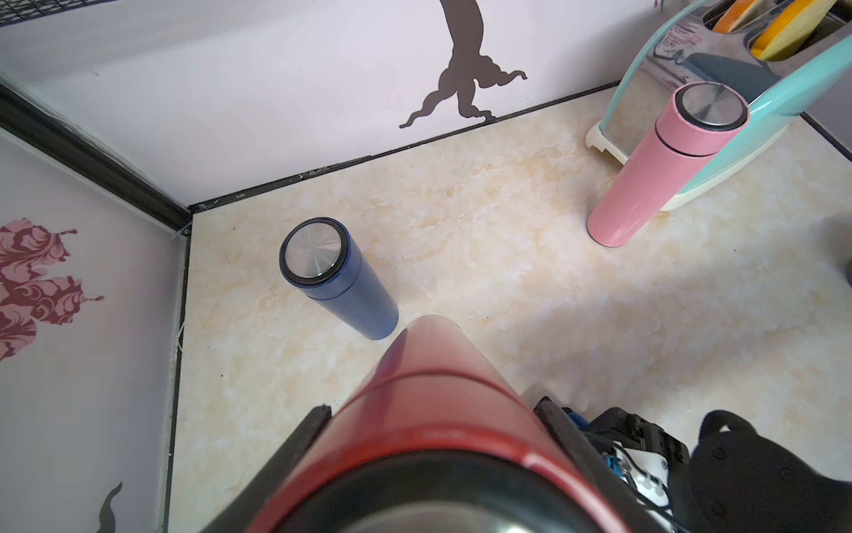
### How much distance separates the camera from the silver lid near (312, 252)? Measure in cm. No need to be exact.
25

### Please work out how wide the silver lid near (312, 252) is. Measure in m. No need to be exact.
0.05

